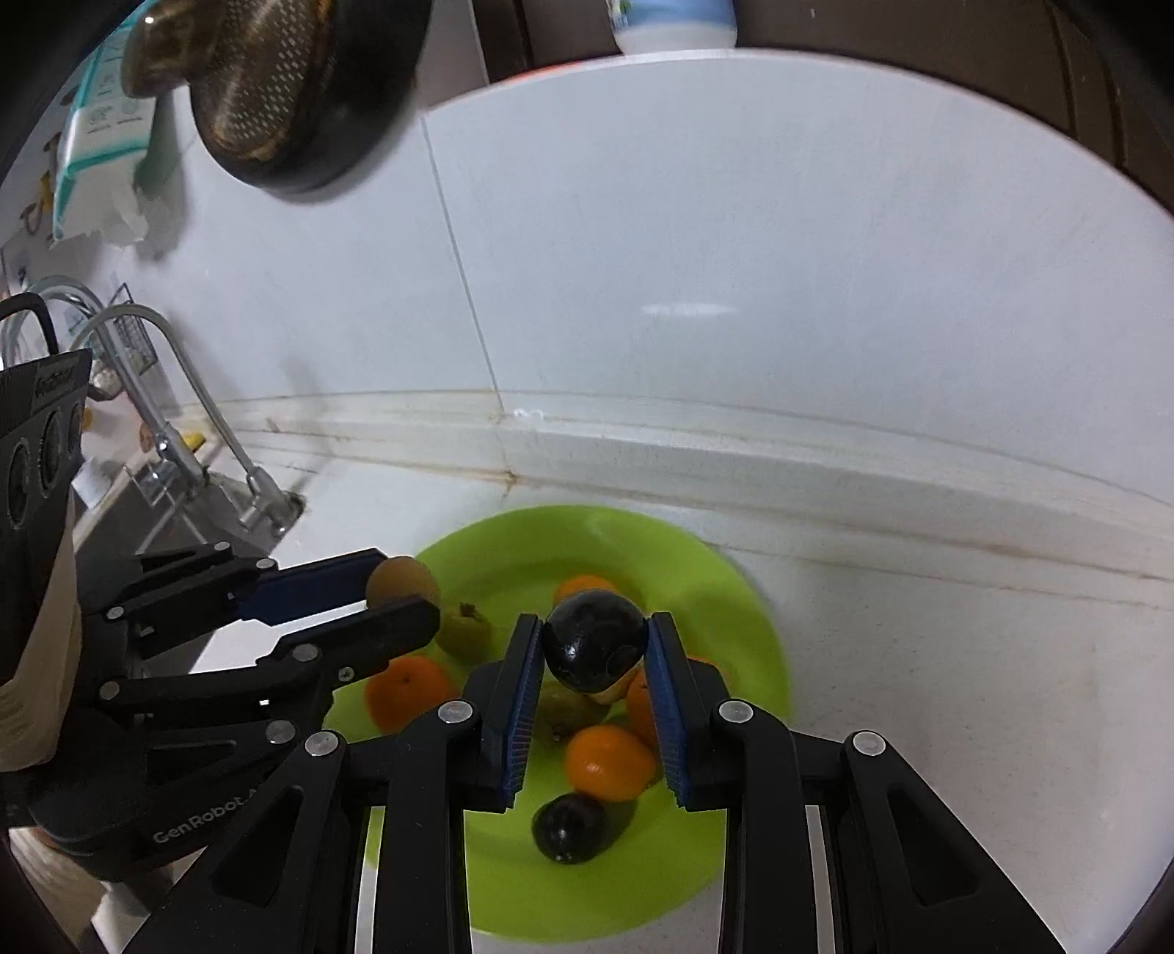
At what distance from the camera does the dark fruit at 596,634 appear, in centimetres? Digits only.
11.0
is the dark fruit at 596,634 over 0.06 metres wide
No.
